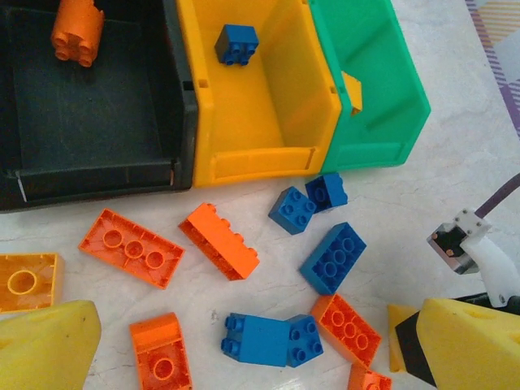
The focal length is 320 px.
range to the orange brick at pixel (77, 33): 9 in
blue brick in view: Y
